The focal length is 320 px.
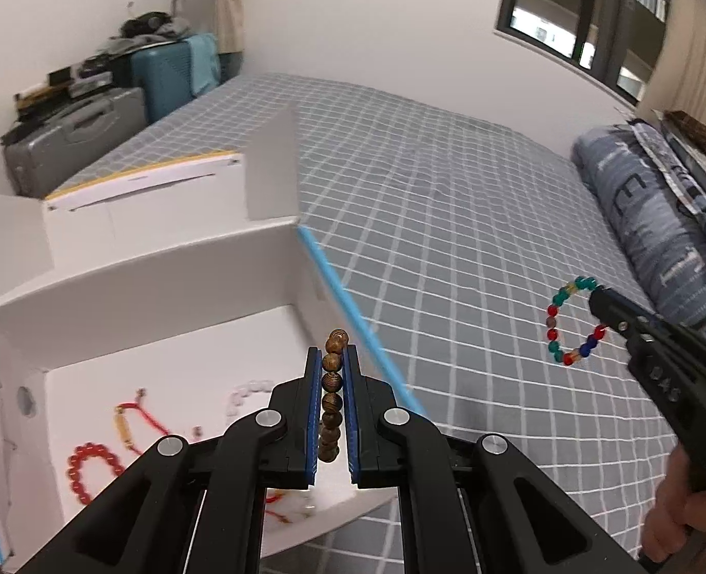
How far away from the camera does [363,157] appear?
0.72 meters

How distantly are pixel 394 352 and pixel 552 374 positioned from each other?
23.3 centimetres

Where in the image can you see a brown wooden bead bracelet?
(331,398)

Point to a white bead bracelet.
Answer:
(246, 393)

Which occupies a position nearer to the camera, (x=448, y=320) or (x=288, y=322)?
(x=288, y=322)

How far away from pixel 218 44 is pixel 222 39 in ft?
0.08

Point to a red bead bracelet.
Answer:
[86, 465]

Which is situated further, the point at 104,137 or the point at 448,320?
the point at 104,137

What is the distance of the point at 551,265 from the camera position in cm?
56.0

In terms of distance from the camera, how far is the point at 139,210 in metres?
0.38

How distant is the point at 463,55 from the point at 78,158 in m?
1.26

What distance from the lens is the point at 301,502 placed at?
22.4 centimetres

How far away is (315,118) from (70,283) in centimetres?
82.8

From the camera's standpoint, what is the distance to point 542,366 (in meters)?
0.36

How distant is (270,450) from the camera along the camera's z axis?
0.07 meters

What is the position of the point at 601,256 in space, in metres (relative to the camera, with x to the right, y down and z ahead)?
(0.668, -0.077, 0.648)

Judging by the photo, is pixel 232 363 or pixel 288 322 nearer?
pixel 232 363

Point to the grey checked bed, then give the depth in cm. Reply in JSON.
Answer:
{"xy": [461, 213], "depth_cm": 61.7}

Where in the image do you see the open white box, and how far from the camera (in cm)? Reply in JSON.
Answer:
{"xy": [153, 280], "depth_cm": 23.4}

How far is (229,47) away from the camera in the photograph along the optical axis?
867 millimetres

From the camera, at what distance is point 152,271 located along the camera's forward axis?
0.747 ft

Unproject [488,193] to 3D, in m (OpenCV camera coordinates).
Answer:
(0.345, -0.232, 0.721)
